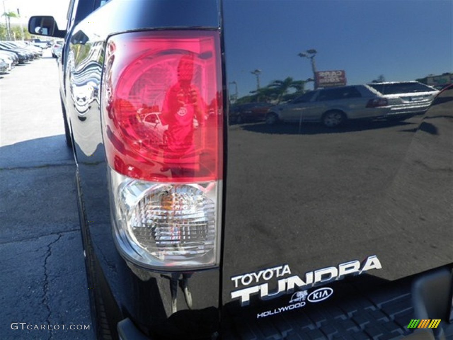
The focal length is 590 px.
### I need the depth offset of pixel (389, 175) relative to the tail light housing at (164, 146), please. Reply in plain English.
Estimated 6.4 in.

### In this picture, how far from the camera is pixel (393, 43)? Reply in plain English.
The depth is 45.5 in.

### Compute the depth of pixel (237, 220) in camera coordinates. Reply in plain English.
It's about 43.6 in away.

